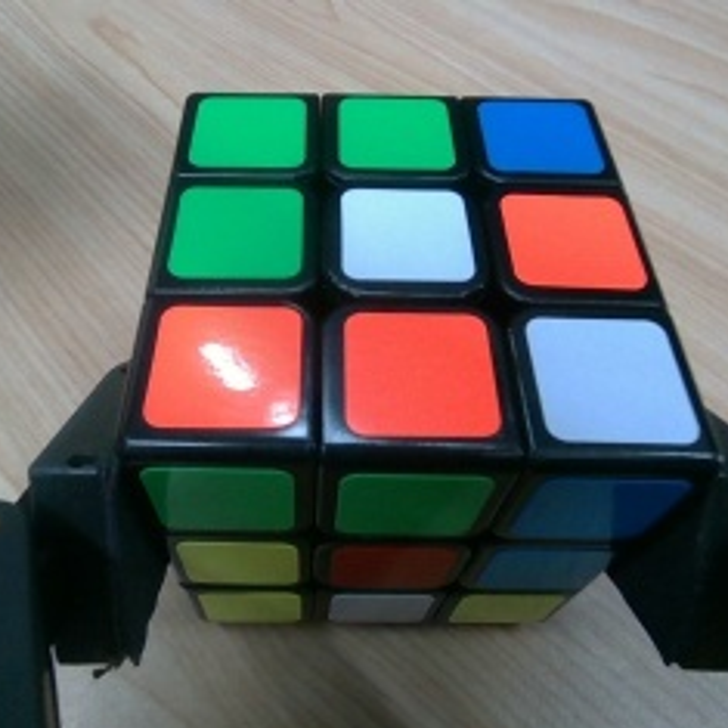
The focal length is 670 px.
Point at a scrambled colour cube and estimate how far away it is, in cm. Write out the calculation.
Pixel: (413, 357)
Edge pixels: (139, 355), (687, 366)
Apparent size = √((687 − 139)² + (366 − 355)²) = 548 px
Real size ≈ 5.1 cm
Distance from the camera = focal length × real size / apparent size = 670 × 5.1 / 548 = 6.2 cm
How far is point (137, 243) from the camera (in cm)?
15.5
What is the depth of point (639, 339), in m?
0.06
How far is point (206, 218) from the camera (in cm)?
6.9
